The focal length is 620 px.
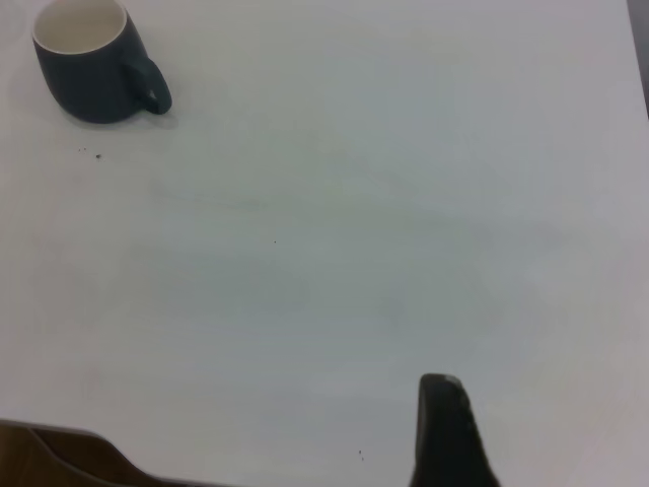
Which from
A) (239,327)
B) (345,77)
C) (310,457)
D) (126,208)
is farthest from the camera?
(345,77)

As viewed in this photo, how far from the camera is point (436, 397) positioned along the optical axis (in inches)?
4.43

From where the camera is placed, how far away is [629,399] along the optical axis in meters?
0.463

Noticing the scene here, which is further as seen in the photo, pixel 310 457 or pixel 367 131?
pixel 367 131

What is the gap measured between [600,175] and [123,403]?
451 millimetres

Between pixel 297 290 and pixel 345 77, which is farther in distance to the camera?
pixel 345 77

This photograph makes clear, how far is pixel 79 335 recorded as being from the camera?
48.4 cm

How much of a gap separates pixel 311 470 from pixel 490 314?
186mm

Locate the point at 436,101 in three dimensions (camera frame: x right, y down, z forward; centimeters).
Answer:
(11.5, -14.4, 60.5)

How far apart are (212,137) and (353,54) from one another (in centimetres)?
17.4

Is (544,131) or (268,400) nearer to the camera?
(268,400)

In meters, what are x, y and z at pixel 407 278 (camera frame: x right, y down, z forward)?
(0.073, 0.025, 0.511)

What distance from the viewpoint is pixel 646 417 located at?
1.500 feet

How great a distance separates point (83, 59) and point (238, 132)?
0.145 meters

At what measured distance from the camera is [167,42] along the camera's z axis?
64.1 centimetres

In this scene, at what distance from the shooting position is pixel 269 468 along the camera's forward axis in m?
0.437

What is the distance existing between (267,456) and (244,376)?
0.199ft

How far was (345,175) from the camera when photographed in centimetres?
56.2

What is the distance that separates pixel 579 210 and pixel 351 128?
21.8 centimetres

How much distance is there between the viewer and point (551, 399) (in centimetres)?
46.3

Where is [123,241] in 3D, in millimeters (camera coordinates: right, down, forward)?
(-166, -6, 525)

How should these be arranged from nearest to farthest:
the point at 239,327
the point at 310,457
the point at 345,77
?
the point at 310,457 < the point at 239,327 < the point at 345,77

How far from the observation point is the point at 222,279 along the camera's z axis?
0.509 metres
